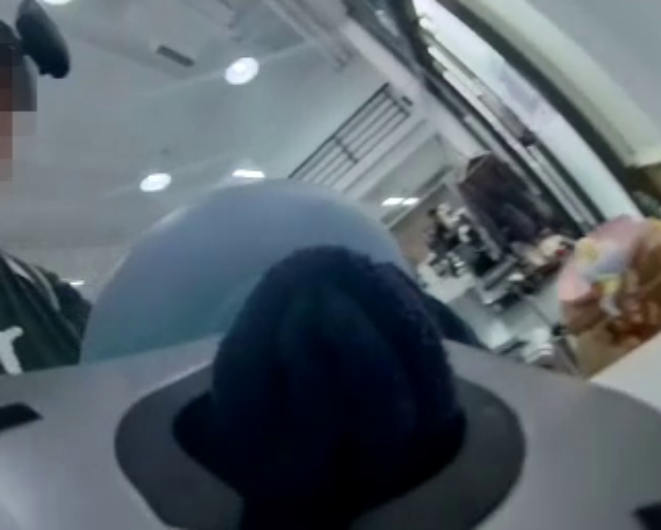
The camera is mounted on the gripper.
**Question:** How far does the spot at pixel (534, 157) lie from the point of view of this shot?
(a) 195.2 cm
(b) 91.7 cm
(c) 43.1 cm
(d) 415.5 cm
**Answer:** (a)

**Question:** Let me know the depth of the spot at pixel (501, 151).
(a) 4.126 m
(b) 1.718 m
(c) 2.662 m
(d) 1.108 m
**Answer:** (c)

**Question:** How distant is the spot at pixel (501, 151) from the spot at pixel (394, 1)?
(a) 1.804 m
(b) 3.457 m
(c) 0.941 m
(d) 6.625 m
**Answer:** (a)

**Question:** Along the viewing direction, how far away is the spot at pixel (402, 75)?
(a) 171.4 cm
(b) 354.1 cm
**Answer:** (b)

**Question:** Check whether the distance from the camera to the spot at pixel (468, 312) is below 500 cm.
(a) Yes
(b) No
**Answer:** (a)

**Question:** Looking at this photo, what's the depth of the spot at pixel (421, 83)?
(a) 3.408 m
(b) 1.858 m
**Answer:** (a)

